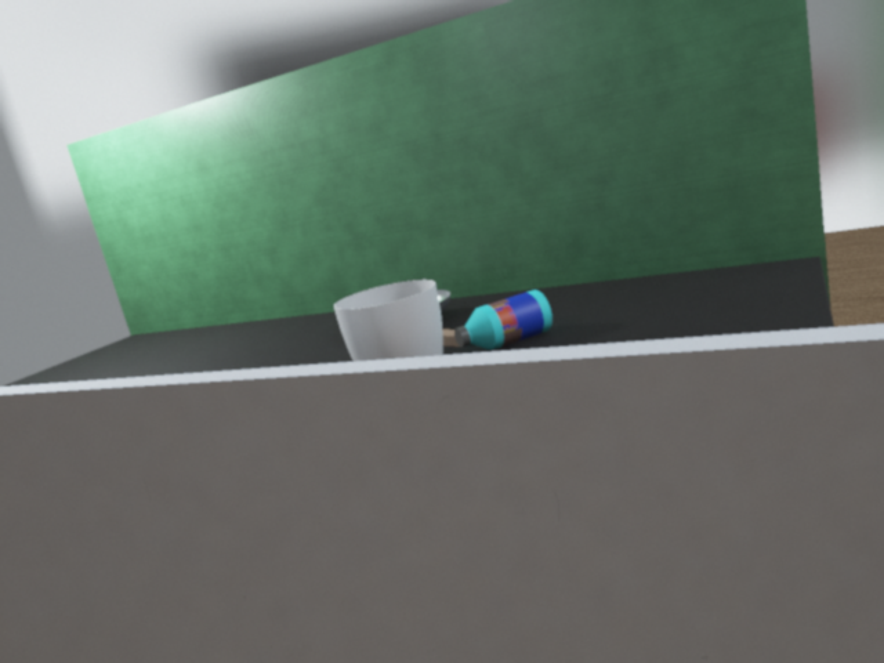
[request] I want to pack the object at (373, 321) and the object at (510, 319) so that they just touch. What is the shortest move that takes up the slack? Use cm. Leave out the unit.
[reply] 3.3
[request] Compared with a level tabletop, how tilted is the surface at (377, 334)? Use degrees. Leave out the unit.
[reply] 85
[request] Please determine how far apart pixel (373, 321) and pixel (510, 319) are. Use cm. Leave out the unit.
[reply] 23.4
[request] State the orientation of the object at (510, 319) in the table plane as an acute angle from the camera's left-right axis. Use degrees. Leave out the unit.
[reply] 24
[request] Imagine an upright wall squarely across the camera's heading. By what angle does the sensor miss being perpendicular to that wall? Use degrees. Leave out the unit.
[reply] 76
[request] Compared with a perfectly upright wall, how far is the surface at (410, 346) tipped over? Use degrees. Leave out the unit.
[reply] 8
